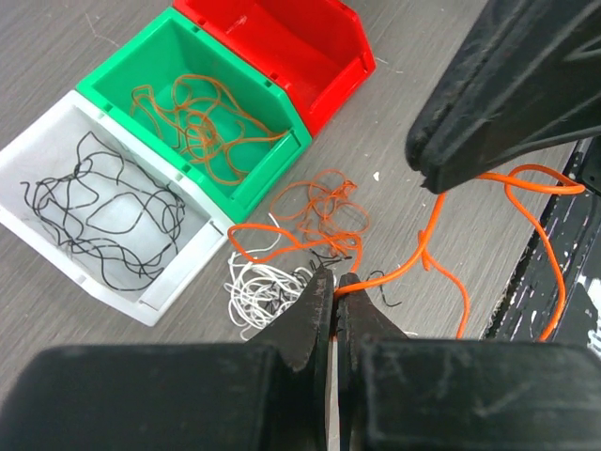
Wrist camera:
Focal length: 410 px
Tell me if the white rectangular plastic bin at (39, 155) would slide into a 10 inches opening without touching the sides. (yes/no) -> Yes
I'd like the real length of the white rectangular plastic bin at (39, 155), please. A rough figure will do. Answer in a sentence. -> I'd say 7 inches.
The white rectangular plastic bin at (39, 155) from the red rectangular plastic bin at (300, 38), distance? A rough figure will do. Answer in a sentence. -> They're about 12 inches apart.
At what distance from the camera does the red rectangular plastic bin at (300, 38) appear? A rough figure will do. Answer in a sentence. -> I'd say 19 inches.
